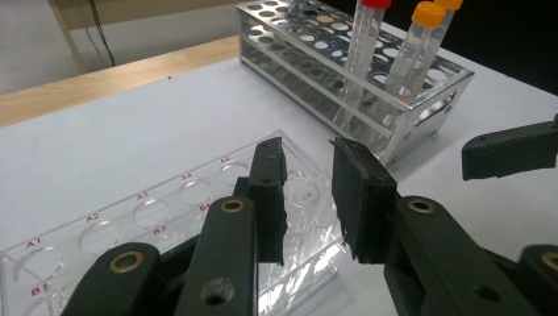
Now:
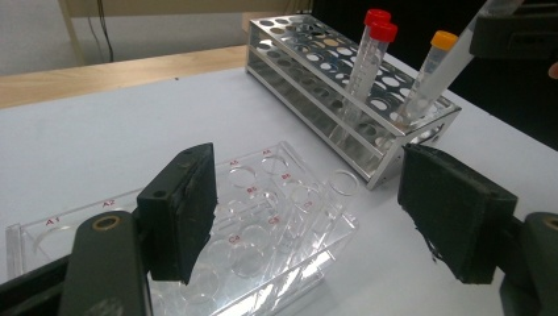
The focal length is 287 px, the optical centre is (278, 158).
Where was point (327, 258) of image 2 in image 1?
[337, 251]
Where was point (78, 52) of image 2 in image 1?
[81, 64]
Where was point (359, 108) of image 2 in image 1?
[361, 86]
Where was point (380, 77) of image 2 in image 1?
[381, 49]
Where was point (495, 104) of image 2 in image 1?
[512, 66]
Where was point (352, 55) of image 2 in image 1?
[348, 30]
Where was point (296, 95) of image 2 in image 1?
[294, 80]
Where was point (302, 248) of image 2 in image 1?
[308, 243]
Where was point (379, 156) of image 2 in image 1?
[387, 134]
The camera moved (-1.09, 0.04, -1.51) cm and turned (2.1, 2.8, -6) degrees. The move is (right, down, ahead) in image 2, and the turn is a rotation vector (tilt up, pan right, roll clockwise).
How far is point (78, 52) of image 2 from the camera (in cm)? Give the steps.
In image 1: (81, 64)
Lens distortion: small
With the camera's turn undone = (81, 64) rotated by (-2.1, -2.8, 6) degrees = (73, 51)
Disparity in x = 73 - 78 = -5 px, too small to triangulate
Depth by eye ≈ 133.1 cm
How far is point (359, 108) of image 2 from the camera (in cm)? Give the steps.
In image 1: (361, 86)
Lens distortion: small
With the camera's turn undone = (361, 86) rotated by (-2.1, -2.8, 6) degrees = (352, 106)
Disparity in x = 352 - 359 = -7 px, too small to triangulate
Depth by eye ≈ 26.7 cm
